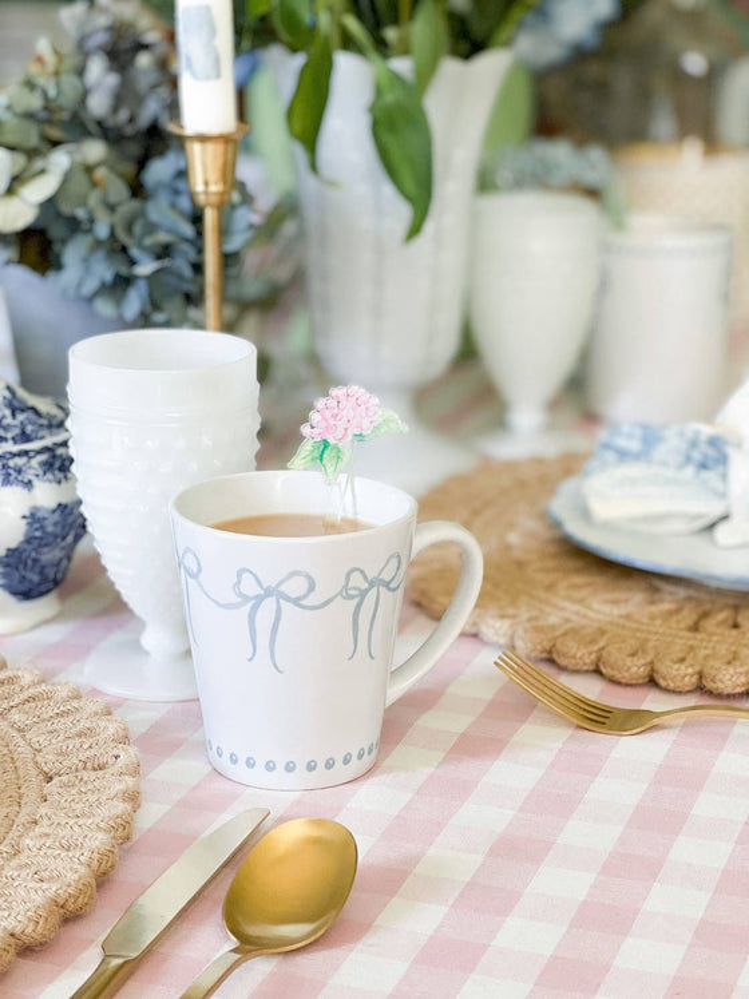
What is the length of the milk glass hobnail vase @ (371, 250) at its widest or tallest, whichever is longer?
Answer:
23.2 centimetres
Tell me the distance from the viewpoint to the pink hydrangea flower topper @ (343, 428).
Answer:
75.0 centimetres
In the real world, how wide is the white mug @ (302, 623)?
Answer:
10.0 centimetres
